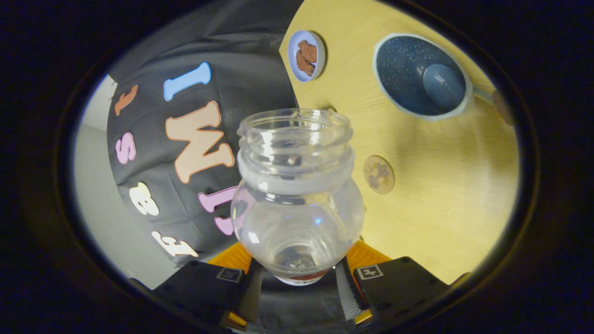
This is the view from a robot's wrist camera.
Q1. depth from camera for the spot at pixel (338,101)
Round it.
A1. Somewhere near 32 cm.

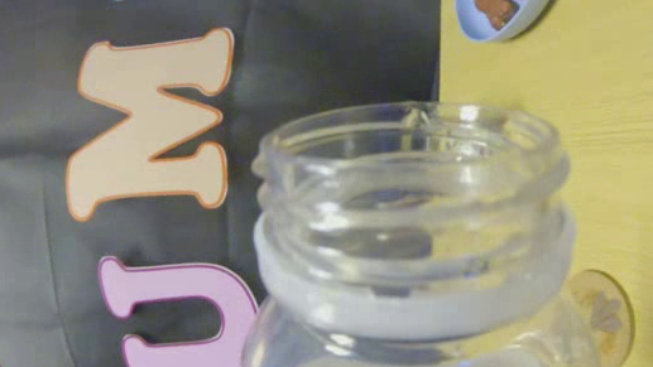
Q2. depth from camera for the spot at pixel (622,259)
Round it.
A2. Somewhere near 23 cm.

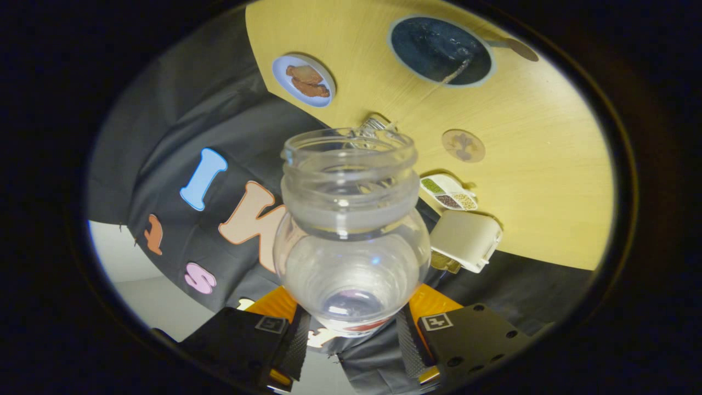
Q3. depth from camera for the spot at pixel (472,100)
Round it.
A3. Somewhere near 17 cm.

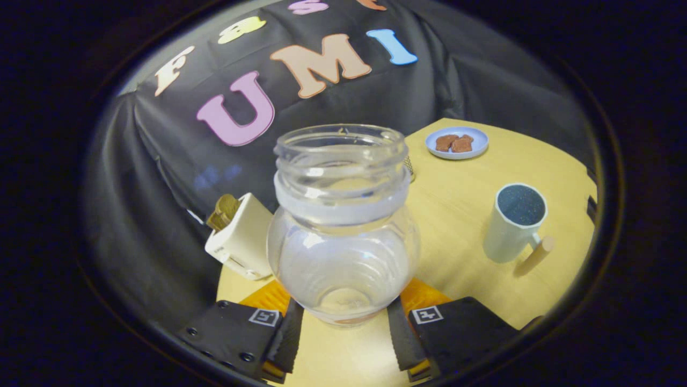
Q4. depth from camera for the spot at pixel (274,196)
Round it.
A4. Somewhere near 70 cm.

